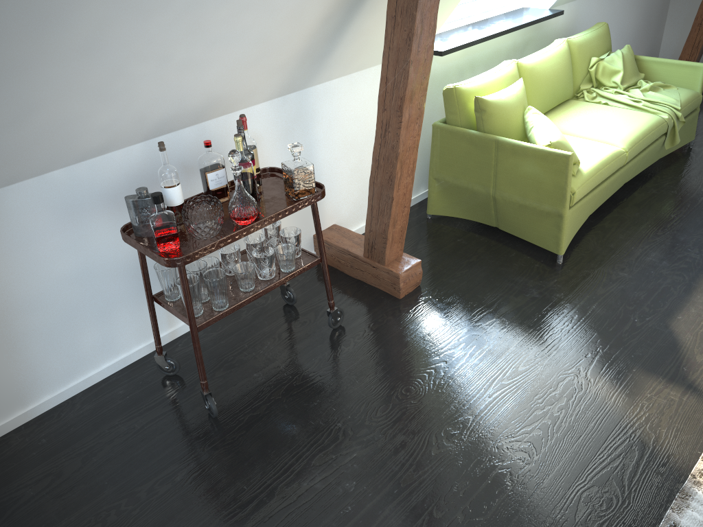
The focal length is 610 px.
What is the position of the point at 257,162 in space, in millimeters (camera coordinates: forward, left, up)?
(2544, 392, 423)

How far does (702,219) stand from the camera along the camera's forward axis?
3580mm

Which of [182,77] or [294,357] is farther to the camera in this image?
[294,357]

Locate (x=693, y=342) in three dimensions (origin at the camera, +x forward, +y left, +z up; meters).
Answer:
(2.66, -1.49, -0.35)

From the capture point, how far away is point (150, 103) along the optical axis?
7.31 ft

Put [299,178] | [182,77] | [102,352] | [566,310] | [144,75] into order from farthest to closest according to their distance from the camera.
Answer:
[566,310] > [102,352] > [299,178] > [182,77] > [144,75]

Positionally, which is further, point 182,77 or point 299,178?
point 299,178

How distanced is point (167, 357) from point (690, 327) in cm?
233

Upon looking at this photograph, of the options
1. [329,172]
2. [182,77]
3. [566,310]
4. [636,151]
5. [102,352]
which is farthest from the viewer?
[636,151]

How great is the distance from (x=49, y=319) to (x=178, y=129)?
919 millimetres

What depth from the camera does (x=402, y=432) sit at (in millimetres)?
2316

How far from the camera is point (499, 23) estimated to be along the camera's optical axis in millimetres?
4020

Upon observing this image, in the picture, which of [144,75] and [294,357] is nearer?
[144,75]

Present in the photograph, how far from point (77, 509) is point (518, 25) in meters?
3.63

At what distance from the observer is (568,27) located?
467 cm

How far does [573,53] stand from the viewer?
4152 mm

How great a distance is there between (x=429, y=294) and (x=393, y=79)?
3.62 ft

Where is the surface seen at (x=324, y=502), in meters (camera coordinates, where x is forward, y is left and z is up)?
(2.07, 0.09, -0.81)

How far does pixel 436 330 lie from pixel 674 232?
165cm

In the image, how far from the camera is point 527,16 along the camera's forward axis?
4.16 meters

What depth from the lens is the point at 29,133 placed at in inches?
76.7

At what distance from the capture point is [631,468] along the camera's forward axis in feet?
6.96

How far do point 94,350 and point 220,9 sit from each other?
1497 millimetres
